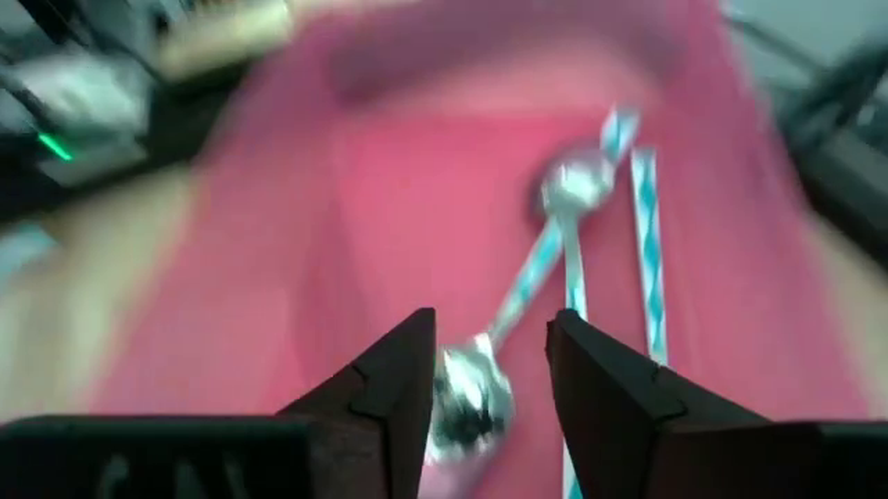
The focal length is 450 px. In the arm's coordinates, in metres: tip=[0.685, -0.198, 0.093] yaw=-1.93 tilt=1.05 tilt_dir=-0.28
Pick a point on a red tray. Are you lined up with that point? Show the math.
Red tray: at (389, 182)
Where the gripper would land if lowered straight down: (506, 419)
Error right in the image: about -0.051 m
Error up in the image: about 0.124 m
Image right, in the arm's axes = (cos(yaw), sin(yaw)) = (cos(-1.93), sin(-1.93)) = (-0.352, -0.936)
Image up, in the arm's axes = (-sin(yaw), cos(yaw)) = (0.936, -0.352)
Move = error right * image right + error up * image up = -0.051 * (-0.352, -0.936) + 0.124 * (0.936, -0.352) = (0.134, 0.004) m
New position = tip + move = (0.685, -0.198) + (0.134, 0.004) = (0.819, -0.194) m
Distance to move = sqrt(0.134^2 + 0.004^2) = 0.134 m
Lined up (within 0.02 m)? 0.134 >= 0.02, so no
